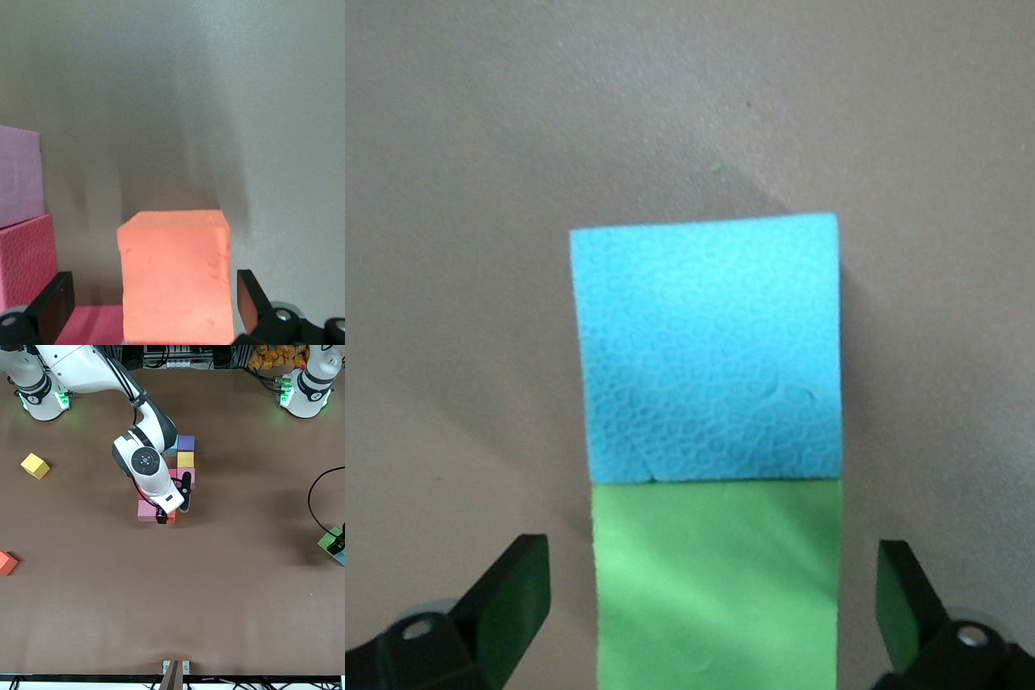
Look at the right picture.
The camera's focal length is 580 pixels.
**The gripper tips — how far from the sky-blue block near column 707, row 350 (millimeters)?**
71 mm

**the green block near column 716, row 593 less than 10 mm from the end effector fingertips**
no

